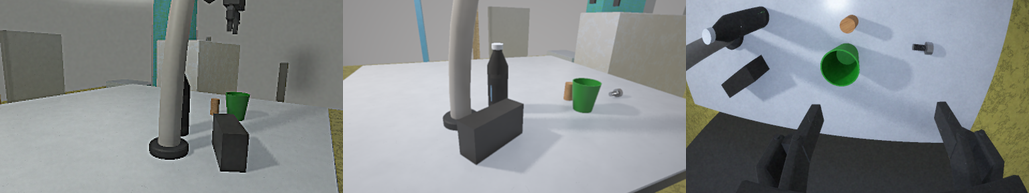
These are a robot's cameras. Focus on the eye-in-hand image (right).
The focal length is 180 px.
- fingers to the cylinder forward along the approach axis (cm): 23.8
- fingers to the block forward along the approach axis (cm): 22.4
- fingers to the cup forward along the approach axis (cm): 28.2
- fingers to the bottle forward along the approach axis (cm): 17.3
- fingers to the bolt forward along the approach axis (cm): 27.1
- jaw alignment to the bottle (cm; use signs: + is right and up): -27.7, 6.3
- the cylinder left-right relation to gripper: left
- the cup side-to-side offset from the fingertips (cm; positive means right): -8.6
